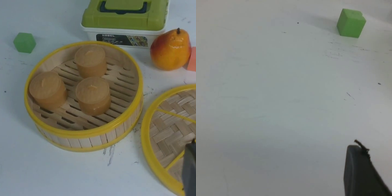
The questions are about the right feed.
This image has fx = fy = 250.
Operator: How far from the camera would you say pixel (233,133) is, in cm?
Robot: ~22.2 centimeters.
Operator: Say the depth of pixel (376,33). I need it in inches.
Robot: ~17.7 inches.
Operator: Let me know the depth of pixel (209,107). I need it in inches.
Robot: ~9.3 inches.
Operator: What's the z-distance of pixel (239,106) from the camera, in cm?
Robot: ~24.7 centimeters.
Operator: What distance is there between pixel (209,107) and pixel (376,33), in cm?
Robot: ~33.8 centimeters.
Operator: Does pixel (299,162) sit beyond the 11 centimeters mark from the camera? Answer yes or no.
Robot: Yes.
